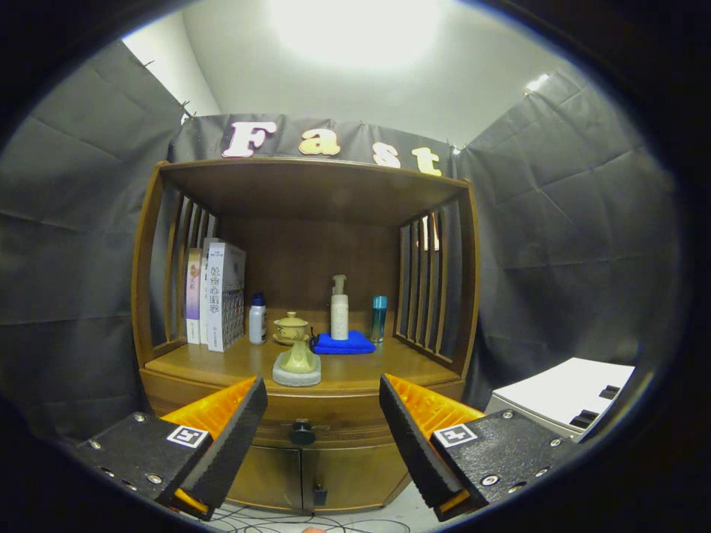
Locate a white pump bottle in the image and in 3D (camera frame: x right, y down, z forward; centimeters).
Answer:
(339, 307), at (-3.7, 11.2, 57.1)

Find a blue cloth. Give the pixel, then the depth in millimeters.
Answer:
(344,343), 502 millimeters

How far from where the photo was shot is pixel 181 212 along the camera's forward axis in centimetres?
38.3

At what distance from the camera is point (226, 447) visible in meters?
0.06

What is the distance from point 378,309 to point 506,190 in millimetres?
1006

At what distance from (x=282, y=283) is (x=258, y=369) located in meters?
0.31

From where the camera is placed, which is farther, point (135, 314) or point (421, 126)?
point (421, 126)

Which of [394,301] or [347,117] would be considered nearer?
[394,301]

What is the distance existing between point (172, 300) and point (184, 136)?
129.7cm

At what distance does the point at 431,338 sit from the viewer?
48.2 cm

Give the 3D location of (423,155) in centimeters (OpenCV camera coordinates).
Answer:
(47.2, -83.7, 141.5)

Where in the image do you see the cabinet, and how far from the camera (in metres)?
(304, 295), 0.638 metres

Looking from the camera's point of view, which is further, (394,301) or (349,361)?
(394,301)

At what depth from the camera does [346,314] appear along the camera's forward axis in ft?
1.89

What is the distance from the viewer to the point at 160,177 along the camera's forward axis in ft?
0.93

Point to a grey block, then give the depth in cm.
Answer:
[297,370], 31.3 cm

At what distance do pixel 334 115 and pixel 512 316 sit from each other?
1.64m

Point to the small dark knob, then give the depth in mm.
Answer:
[302,431], 258 mm

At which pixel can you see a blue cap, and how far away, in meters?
[258,320], 0.486 meters

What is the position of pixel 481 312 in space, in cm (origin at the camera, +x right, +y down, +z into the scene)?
(64.3, 25.5, 109.2)

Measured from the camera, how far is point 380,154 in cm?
134.7

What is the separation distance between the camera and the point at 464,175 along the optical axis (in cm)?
132.5

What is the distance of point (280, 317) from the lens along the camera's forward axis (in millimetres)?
616
